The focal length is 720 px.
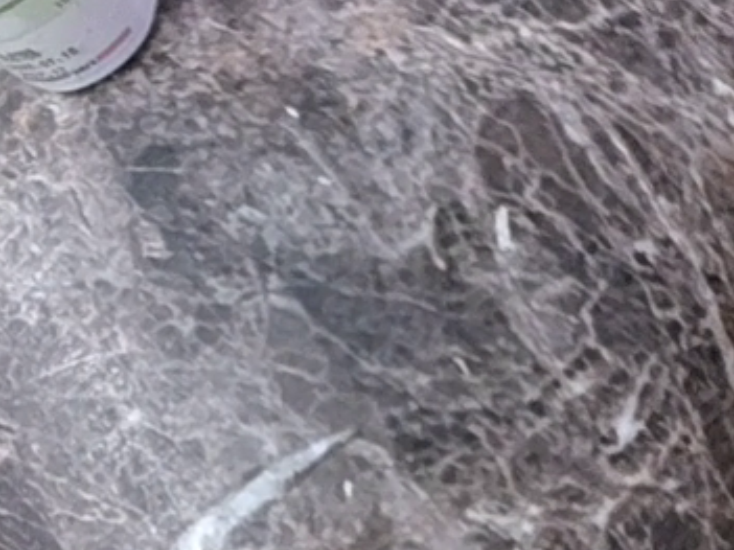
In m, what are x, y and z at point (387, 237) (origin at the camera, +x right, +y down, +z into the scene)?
(0.003, -0.005, 0.099)

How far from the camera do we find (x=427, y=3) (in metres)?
0.103

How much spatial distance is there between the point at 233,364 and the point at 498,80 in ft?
0.182

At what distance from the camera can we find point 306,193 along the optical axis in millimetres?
101

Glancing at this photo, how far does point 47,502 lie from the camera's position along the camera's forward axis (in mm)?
101

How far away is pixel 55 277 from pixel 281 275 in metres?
0.037

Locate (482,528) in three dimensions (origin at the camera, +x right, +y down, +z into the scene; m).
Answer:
(0.016, 0.034, 0.093)

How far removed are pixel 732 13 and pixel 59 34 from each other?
99 millimetres

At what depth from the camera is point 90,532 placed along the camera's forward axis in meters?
0.099

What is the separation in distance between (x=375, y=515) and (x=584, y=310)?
4.0cm

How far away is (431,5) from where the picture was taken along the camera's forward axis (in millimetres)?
103

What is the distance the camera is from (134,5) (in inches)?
3.92

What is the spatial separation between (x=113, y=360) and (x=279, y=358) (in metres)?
0.026

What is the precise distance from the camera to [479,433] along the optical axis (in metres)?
0.094

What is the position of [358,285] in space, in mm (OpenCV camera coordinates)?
(-1, 1, 99)

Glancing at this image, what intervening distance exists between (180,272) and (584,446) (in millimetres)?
62

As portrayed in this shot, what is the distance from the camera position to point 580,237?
0.315ft

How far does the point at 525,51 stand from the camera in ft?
0.329
